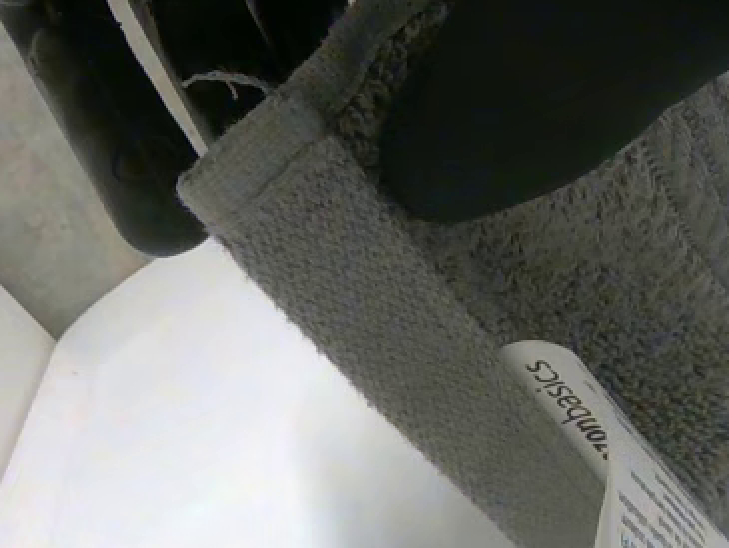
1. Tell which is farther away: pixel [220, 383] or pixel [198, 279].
Pixel [198, 279].
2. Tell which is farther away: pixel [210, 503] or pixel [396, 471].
Pixel [210, 503].
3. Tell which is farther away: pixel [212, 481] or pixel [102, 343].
Pixel [102, 343].
